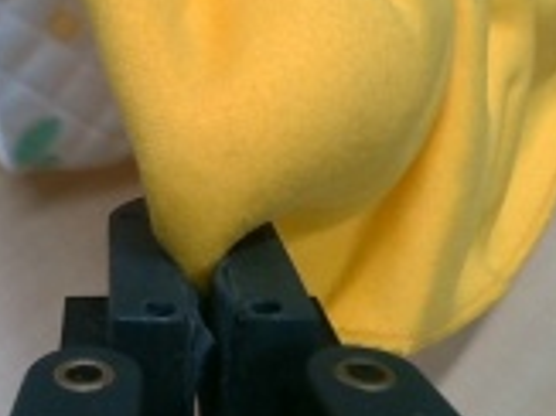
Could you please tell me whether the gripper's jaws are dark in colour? Yes, the gripper's jaws are dark in colour.
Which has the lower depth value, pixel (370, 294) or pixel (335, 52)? pixel (335, 52)
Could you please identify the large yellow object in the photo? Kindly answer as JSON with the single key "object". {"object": "piece of fabric"}
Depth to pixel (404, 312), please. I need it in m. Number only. 0.132
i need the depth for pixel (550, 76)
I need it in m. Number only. 0.204
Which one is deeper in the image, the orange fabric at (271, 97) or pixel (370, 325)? pixel (370, 325)
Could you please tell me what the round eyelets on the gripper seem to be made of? They seem to be made of metal.
